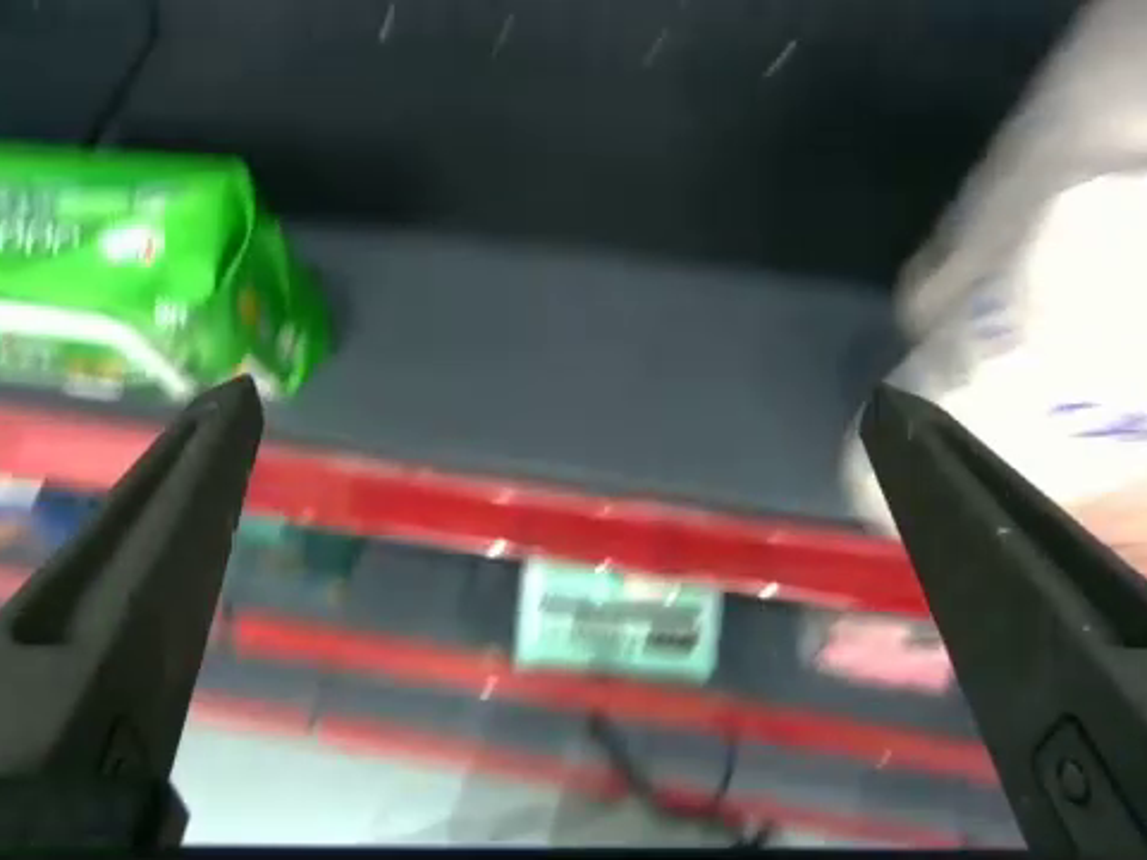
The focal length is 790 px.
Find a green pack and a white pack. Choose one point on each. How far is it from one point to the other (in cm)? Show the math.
Green pack: at (29, 263), depth ≈ 29.3 cm
White pack: at (1129, 359), depth ≈ 21.6 cm
Offset in the image plane ≈ 35.2 cm
Depth offset = 29.3 - 21.6 = 7.7 cm
Distance = √(offset in the image plane² + depth offset²) = √(35.2² + 7.7²) = 36.0 cm
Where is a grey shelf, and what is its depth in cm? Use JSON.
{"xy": [534, 359], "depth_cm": 38.1}
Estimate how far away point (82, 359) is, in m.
0.325
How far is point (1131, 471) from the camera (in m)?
0.251
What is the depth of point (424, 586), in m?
0.716
